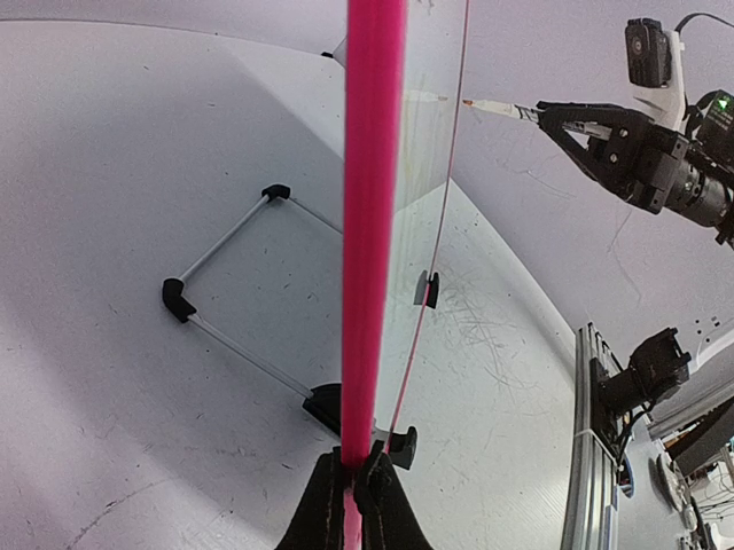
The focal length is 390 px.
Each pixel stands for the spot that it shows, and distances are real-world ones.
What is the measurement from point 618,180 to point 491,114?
43.9 centimetres

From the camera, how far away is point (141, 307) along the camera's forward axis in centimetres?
18.4

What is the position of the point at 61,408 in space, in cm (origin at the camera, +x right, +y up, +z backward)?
(-12.7, -6.1, -12.7)

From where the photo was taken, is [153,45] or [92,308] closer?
[92,308]

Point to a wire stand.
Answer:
(229,332)

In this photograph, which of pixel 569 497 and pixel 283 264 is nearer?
pixel 283 264

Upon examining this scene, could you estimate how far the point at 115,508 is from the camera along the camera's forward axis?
11.9 cm

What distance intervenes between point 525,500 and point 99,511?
1.055 ft

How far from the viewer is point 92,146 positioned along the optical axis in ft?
0.706

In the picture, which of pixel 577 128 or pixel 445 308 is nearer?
pixel 577 128

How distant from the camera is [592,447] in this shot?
39.9cm

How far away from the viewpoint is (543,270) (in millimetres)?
671

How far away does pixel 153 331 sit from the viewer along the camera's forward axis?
18.1 cm

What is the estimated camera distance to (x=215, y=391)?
0.606 feet

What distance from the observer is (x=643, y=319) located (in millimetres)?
595

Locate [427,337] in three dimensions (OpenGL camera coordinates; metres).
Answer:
(0.061, -0.061, -0.334)

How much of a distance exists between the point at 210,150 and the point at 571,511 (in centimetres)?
49.0

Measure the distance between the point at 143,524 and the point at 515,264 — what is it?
62.7 centimetres
